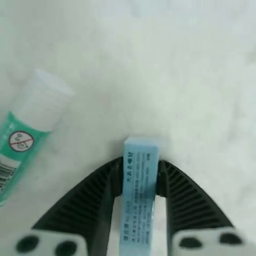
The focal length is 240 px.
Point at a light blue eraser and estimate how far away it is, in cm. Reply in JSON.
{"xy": [139, 198], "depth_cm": 12.0}
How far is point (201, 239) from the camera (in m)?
0.074
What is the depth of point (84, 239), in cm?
8.0
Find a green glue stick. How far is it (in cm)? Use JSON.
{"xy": [14, 150], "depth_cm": 10.2}
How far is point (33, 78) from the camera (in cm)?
10.8
